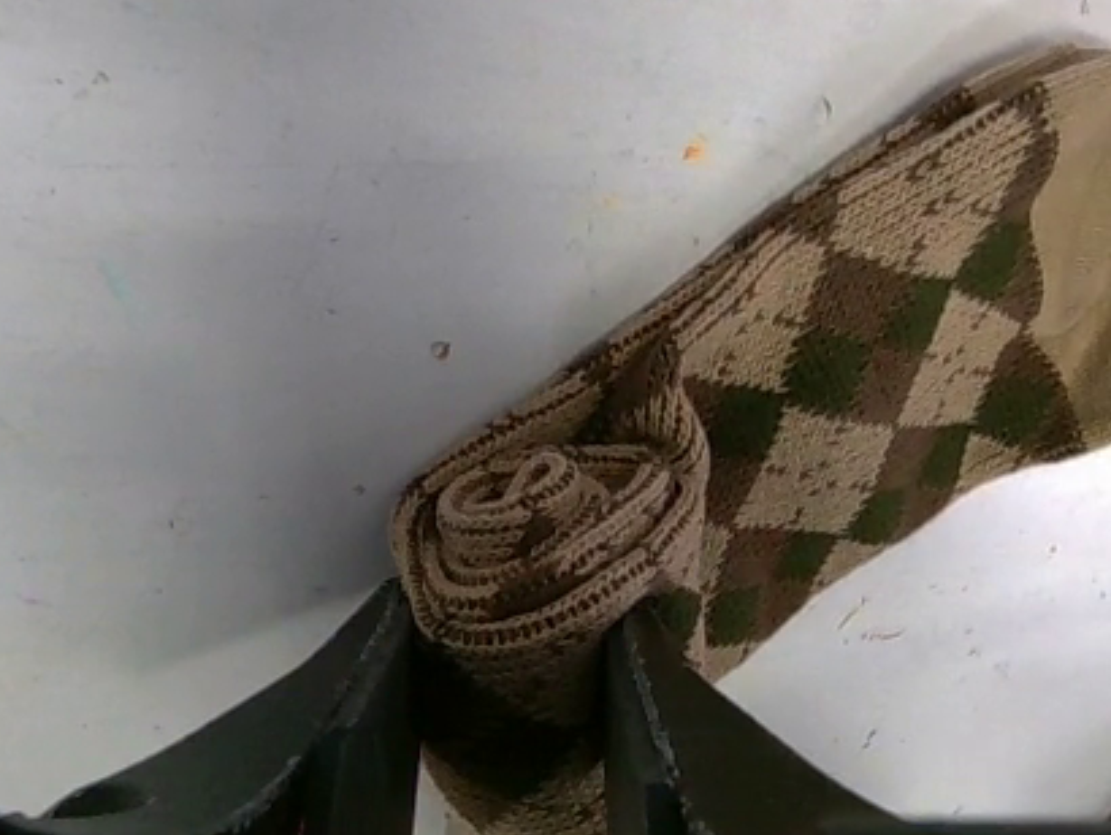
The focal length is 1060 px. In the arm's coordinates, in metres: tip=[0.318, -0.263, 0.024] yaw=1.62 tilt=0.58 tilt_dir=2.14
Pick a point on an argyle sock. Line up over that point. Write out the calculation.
Argyle sock: pixel (1012, 283)
Spot straight below the gripper: (517, 607)
Offset right in the picture ≈ 0.087 m
Offset up in the picture ≈ 0.031 m
Picture right, in the arm's axes = (cos(yaw), sin(yaw)) = (cos(1.62), sin(1.62)) = (-0.049, 0.999)
Picture up, in the arm's axes = (-sin(yaw), cos(yaw)) = (-0.999, -0.049)
Move = offset right * picture right + offset up * picture up = 0.087 * (-0.049, 0.999) + 0.031 * (-0.999, -0.049) = (-0.035, 0.085) m
Goal = tip + move = (0.318, -0.263) + (-0.035, 0.085) = (0.283, -0.178) m
Length of the move = sqrt((-0.035)^2 + 0.085^2) = 0.092 m
Lined up already (within 0.02 m)? 0.092 >= 0.02, so no
